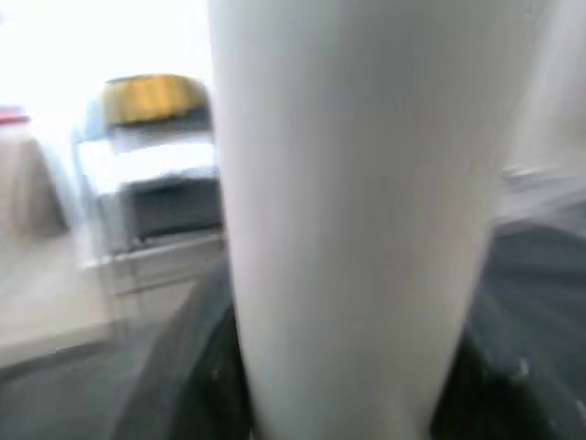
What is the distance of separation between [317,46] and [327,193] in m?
0.018

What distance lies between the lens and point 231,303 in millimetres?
62

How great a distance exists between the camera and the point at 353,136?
0.151ft

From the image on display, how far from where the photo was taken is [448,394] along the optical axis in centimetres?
6.1

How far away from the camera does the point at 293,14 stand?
4.2 centimetres

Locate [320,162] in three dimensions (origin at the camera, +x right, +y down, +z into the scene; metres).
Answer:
(0.004, -0.007, 0.049)

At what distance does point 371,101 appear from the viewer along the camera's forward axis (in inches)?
1.73

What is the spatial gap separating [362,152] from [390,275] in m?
0.019

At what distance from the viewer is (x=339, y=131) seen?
0.046 metres

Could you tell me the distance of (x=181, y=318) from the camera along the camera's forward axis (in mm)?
63

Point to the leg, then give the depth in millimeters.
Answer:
[350,220], 51 millimeters

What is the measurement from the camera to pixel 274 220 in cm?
5.5

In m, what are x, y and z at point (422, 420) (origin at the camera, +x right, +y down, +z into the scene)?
(0.021, 0.033, 0.062)

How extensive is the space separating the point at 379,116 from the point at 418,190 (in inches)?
0.43
